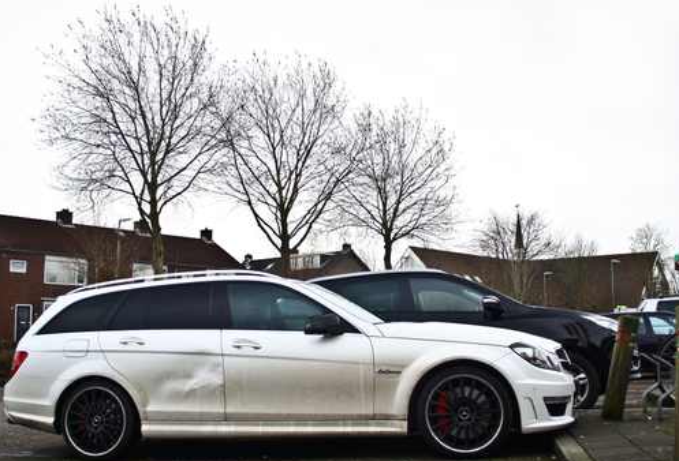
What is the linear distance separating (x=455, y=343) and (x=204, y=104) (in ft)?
77.5

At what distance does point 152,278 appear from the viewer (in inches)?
282

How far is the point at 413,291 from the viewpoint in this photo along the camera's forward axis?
28.4 ft

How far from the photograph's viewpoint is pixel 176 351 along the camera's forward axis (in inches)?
256

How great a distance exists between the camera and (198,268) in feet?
205

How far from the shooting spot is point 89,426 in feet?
21.6

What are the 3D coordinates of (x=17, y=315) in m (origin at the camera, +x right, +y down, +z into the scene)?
(-21.02, 5.56, 46.73)

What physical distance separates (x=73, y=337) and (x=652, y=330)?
44.9 feet

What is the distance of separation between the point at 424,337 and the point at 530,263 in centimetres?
4738

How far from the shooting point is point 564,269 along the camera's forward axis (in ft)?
193

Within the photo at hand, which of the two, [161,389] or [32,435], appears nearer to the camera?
[161,389]

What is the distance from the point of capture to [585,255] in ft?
192

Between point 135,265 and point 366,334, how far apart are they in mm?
49495

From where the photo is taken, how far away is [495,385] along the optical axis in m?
5.98

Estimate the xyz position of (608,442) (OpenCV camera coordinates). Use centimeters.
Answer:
(212, 167, 572)

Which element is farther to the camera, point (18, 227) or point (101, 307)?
point (18, 227)

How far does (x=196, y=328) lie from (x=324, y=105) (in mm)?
26457

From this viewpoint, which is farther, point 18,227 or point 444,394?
point 18,227

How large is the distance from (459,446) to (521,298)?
3897 cm

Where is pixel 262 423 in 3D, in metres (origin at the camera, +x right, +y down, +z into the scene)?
(-0.67, 1.68, 6.26)

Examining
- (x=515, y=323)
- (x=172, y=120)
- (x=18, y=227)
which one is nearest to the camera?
(x=515, y=323)

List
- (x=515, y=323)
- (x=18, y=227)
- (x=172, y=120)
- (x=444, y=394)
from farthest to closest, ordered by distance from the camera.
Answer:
(x=18, y=227) → (x=172, y=120) → (x=515, y=323) → (x=444, y=394)

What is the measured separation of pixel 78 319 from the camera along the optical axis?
6.95 m
